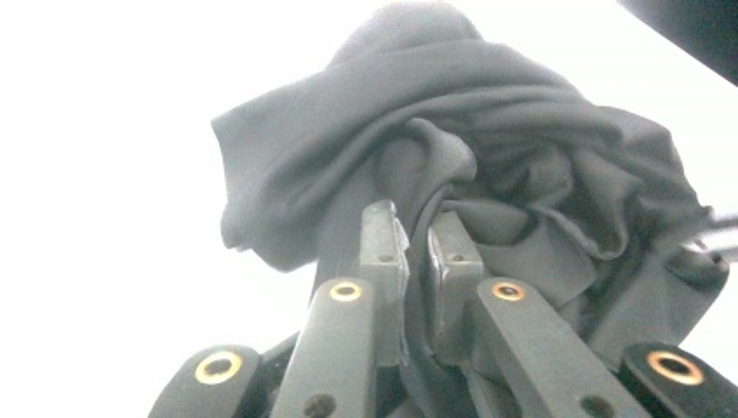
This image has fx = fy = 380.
how far is the point at (691,384) from the fabric located at (486,175) in real life
A rough figure will do.
4 in.
Estimate the camera's range to the point at (77,84). A rough figure will do.
7 in.
Give the 3D distance separating the point at (131,255) and the point at (93,28). A rough figure will do.
5 in.
how far is it the point at (35,232) to the point at (21,82)
A rough figure will do.
3 in.
Work out how far the point at (77,84) is from the point at (270,216). A rough figure will do.
5 in.
